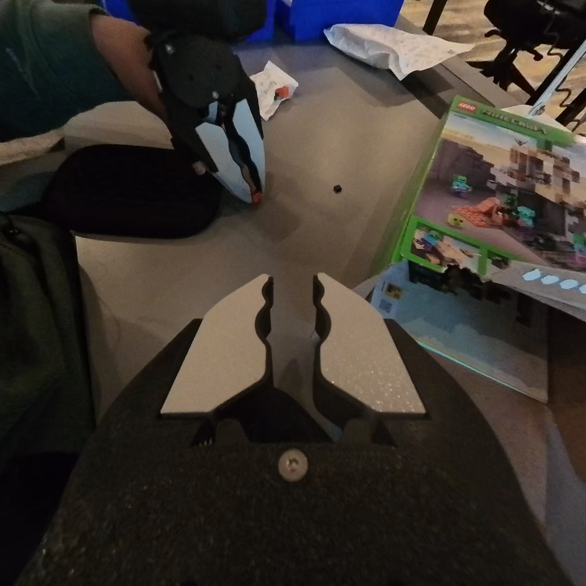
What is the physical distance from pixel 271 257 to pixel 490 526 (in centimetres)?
24.9

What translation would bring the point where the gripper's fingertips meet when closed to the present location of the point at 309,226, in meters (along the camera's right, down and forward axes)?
(0.019, -0.072, 0.151)

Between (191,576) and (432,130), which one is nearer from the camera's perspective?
(191,576)

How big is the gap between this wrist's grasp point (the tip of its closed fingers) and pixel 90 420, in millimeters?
195

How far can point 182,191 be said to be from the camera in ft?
0.919

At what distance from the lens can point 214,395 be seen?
0.067 m

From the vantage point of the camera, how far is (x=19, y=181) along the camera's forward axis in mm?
297

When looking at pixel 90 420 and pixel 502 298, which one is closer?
pixel 90 420

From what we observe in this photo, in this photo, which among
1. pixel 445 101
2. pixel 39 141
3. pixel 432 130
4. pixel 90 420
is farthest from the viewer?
pixel 445 101

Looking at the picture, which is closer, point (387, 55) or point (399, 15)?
point (387, 55)

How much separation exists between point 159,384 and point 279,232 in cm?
23.9

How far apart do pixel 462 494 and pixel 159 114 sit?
1.076 ft

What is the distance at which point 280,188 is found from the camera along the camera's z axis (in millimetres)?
319

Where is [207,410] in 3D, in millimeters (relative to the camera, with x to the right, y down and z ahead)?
(-22, 30, 64)

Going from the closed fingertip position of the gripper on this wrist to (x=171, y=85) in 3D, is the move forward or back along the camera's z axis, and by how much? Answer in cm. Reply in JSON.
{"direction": "forward", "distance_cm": 5.8}

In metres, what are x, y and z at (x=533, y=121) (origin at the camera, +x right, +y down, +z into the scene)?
(0.257, -0.183, 0.263)

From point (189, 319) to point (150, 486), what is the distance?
0.200 meters

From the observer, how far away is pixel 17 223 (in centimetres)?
23.6

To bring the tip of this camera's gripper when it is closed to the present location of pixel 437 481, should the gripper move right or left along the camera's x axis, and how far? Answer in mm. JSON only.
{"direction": "right", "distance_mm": 28}

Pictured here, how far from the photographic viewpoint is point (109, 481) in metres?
0.050

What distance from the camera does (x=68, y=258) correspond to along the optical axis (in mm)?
245

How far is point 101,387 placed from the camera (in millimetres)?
202

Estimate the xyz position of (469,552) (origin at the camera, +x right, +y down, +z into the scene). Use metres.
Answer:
(0.028, 0.041, 0.039)

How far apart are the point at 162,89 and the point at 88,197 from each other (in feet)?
0.465

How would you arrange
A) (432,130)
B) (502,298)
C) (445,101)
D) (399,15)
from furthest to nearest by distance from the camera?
1. (399,15)
2. (445,101)
3. (432,130)
4. (502,298)

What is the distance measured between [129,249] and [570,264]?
1.262ft

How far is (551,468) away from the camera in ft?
0.656
